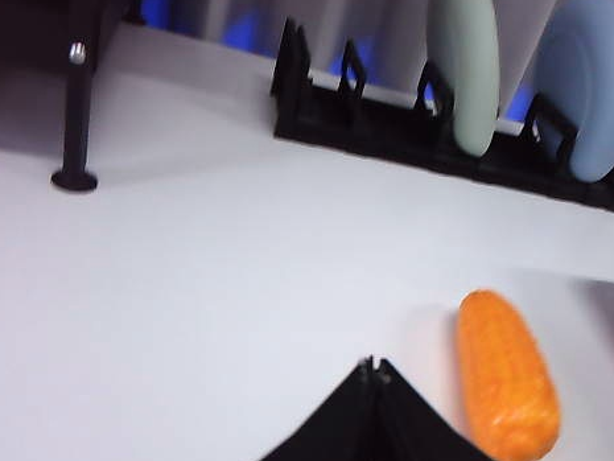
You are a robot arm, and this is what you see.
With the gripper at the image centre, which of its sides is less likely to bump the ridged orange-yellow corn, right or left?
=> left
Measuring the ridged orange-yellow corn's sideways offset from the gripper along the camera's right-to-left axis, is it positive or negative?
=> negative
